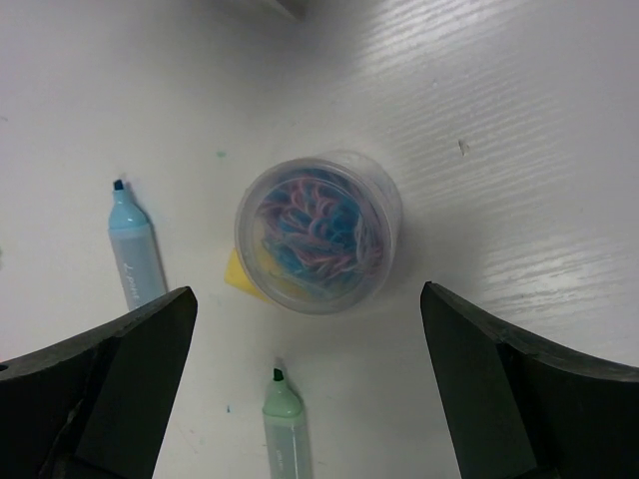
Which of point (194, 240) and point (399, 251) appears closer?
point (399, 251)

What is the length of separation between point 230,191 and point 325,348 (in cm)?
9.6

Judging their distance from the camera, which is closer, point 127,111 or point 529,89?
point 529,89

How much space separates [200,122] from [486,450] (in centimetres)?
17.8

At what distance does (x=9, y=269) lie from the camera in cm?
25.5

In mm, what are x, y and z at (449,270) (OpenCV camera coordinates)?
(59, 13, 181)

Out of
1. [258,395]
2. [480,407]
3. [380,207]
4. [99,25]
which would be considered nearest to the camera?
[480,407]

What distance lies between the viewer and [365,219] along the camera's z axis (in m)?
0.144

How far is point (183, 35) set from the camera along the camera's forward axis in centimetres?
18.5

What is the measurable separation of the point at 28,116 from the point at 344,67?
0.182 meters

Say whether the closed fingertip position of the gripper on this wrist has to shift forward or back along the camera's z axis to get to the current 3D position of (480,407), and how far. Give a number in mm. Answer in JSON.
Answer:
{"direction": "back", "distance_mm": 54}

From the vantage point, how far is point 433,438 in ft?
0.679

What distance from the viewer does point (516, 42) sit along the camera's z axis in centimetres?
15.2

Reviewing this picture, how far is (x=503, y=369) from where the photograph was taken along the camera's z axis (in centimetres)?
8.2

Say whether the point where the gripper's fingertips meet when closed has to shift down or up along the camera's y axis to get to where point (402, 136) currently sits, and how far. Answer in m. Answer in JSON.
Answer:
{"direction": "up", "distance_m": 0.065}

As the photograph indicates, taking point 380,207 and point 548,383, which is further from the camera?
point 380,207

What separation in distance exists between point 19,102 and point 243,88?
0.137 m

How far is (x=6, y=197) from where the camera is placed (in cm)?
23.9

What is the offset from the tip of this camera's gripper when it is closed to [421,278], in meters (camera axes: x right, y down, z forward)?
(0.052, -0.002, 0.037)

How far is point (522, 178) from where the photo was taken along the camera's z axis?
163mm

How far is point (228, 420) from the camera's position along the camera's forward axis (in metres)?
0.240

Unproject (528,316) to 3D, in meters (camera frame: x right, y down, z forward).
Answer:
(0.094, 0.034, 0.178)

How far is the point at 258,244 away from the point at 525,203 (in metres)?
0.113

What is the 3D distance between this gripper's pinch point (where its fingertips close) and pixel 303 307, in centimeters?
0.9

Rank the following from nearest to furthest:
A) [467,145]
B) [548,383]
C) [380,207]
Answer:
[548,383] → [380,207] → [467,145]

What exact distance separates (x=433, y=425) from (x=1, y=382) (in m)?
0.194

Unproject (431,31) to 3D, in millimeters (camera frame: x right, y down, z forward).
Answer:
(45, -85, 158)
